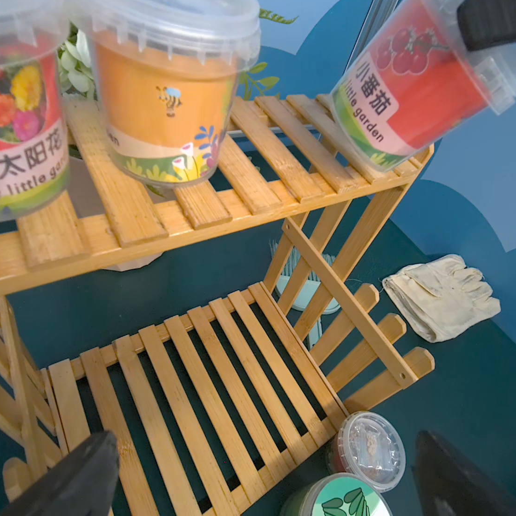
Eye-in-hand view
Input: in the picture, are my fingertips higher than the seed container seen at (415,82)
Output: no
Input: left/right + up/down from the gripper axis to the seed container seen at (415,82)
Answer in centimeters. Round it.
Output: right: 7 centimeters, then up: 9 centimeters
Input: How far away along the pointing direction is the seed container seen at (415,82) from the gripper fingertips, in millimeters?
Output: around 91 millimeters
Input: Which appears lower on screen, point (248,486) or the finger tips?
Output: point (248,486)
